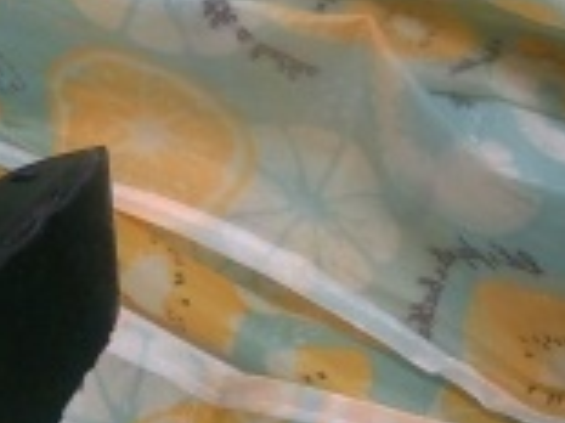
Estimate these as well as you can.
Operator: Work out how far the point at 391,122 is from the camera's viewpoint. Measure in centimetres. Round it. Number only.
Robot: 14
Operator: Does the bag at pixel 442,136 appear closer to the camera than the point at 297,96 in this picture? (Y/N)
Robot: Y
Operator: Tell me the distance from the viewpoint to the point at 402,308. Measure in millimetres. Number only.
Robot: 170
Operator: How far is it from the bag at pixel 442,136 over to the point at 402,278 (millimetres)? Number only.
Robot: 48
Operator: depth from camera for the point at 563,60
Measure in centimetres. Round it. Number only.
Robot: 25
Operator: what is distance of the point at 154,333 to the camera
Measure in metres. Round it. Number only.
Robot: 0.17
